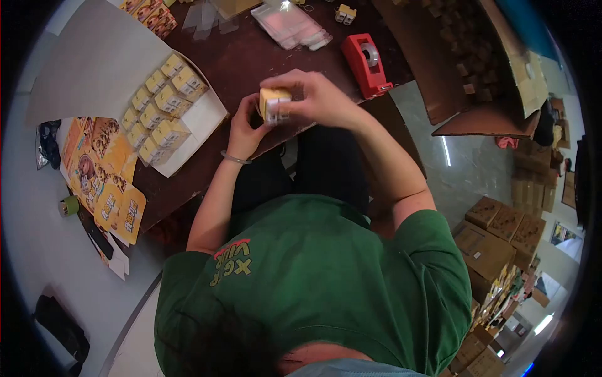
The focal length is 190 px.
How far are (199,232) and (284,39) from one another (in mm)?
461

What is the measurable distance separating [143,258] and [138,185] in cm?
53.5

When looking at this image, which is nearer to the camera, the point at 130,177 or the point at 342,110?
the point at 342,110

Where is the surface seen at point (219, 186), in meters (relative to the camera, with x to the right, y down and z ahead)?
(-0.150, 0.004, 0.356)

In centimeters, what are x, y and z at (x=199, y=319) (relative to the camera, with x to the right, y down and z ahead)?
(-10.6, 14.8, 15.3)

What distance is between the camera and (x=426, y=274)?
17.2cm

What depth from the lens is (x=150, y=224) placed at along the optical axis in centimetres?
41.1

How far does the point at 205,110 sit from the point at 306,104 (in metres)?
0.262

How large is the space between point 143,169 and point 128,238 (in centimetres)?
24.0

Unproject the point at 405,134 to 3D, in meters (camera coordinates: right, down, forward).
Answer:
(0.403, -0.184, 0.612)

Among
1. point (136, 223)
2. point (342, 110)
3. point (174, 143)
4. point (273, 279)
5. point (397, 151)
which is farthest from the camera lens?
point (136, 223)

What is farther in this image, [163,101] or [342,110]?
[163,101]

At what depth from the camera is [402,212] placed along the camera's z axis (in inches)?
11.98

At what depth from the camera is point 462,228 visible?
3.591 ft

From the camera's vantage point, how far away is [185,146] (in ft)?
1.271

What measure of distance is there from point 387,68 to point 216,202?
0.519 meters

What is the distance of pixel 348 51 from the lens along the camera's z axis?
1.138 feet

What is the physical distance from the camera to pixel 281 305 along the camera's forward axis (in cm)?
17.8

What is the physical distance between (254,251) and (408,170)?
28.0 centimetres

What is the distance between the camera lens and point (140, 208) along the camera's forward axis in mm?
401

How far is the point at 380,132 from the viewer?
0.261 m

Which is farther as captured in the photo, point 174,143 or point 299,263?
point 174,143

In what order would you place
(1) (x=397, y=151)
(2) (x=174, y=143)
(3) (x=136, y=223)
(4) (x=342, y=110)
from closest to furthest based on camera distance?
(4) (x=342, y=110), (1) (x=397, y=151), (2) (x=174, y=143), (3) (x=136, y=223)
